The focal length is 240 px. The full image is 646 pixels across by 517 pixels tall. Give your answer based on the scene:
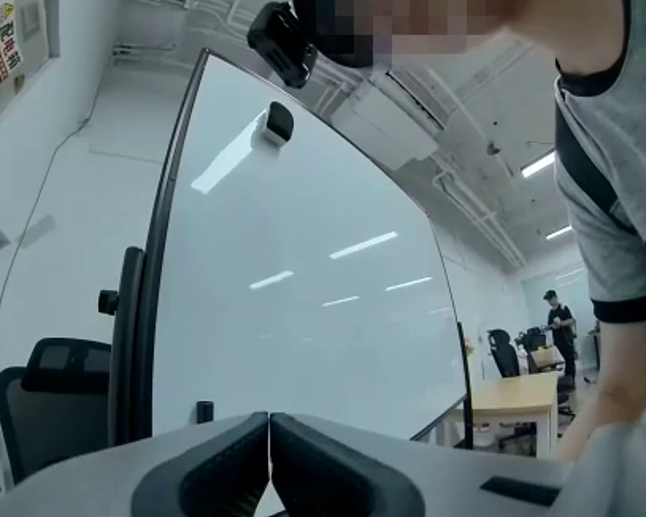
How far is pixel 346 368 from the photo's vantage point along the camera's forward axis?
1.267 feet

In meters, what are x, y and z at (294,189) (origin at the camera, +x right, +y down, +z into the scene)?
(-0.052, -0.134, 0.459)

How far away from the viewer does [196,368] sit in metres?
0.207

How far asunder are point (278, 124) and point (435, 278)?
85.1 cm

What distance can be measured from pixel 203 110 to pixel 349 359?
0.513 meters

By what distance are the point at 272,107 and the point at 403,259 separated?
565 millimetres

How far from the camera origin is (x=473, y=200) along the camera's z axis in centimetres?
309.4

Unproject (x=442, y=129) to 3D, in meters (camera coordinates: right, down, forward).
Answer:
(1.185, -1.259, 2.209)

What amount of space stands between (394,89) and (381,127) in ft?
1.157

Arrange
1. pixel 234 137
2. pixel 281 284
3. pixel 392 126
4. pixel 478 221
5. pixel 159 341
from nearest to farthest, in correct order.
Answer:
pixel 159 341 → pixel 281 284 → pixel 234 137 → pixel 392 126 → pixel 478 221

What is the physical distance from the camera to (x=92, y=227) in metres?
0.771

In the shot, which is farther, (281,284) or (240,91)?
(240,91)

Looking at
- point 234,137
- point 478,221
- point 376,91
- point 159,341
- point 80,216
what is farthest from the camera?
point 478,221

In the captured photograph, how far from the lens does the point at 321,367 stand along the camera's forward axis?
34.3cm

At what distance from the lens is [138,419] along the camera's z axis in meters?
0.142

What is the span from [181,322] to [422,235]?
105.4 cm

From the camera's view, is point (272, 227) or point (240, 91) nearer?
point (272, 227)

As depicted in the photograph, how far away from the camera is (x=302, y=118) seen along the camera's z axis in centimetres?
62.9

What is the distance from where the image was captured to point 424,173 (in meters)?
3.461

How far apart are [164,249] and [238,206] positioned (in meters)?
0.138

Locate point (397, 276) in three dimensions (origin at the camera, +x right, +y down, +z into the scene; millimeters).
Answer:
(211, 48, 682)

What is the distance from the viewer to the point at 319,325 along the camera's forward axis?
1.224 ft

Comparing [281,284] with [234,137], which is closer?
[281,284]
